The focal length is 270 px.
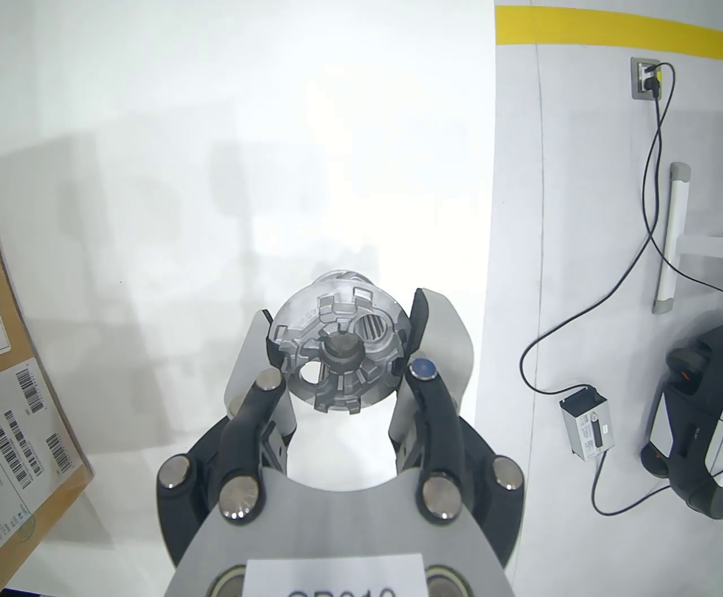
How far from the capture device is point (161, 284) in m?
0.180

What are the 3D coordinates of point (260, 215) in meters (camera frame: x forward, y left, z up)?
(0.172, 0.061, 0.050)

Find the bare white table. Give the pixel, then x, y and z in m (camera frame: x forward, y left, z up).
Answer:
[225, 141], at (0.160, 0.079, 0.092)

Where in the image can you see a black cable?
(655, 186)

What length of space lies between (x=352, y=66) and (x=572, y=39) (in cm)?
88.8

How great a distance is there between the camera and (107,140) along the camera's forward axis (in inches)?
6.07

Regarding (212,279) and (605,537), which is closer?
(212,279)

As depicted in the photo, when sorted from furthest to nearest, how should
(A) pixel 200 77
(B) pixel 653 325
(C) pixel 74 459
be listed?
(B) pixel 653 325
(C) pixel 74 459
(A) pixel 200 77

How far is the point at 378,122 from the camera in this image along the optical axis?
162mm

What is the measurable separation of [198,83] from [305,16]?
73 mm

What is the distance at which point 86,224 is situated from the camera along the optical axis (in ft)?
0.545

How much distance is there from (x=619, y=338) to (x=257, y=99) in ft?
3.767

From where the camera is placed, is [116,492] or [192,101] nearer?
[192,101]

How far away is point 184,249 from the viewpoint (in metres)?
0.175

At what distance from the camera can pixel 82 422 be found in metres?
0.205

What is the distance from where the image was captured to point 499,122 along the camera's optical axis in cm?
65.7

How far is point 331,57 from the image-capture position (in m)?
0.153

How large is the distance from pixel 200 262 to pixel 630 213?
3.529 feet

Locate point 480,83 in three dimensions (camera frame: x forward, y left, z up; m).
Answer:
(0.161, -0.077, 0.131)
